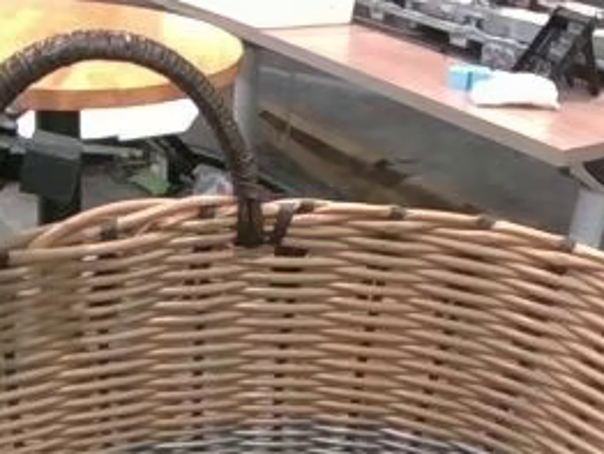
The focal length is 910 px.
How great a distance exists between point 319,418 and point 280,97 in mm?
2638

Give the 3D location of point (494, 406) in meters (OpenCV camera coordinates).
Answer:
(0.091, 0.085, 0.423)

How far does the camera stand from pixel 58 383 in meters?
0.389

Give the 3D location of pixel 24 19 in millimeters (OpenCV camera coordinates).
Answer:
(-461, -344, 1551)

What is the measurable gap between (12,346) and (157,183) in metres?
2.515

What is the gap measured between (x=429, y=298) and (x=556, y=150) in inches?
33.43

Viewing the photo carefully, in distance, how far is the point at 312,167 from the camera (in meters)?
2.820

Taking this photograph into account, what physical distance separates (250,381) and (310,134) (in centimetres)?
245.4

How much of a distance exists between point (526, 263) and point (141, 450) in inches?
7.68

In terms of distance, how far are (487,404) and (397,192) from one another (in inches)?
86.91

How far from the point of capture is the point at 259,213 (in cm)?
39.5

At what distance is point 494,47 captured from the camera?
1.556m

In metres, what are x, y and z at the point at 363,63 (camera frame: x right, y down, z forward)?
(0.104, -0.272, 1.530)

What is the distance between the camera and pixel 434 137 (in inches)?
102.61

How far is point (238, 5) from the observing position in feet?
5.866

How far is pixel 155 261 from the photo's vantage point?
1.280ft

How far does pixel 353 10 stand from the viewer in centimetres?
183.3

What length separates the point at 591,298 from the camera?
1.316 feet
